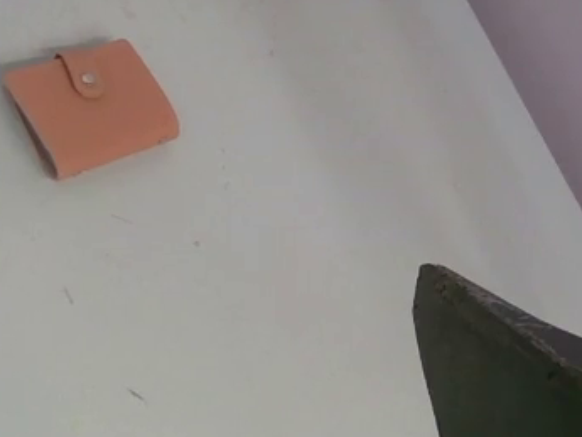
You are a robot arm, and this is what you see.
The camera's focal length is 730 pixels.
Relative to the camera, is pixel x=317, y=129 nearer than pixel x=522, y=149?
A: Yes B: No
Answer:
A
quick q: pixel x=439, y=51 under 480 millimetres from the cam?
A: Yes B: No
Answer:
B
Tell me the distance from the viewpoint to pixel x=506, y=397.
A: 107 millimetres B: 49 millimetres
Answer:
A
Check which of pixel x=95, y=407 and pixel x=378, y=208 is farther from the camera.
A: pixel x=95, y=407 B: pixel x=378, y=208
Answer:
B
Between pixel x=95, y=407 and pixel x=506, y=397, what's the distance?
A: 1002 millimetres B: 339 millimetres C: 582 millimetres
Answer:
B
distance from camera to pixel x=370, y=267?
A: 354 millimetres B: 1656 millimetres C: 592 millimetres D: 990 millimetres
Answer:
C
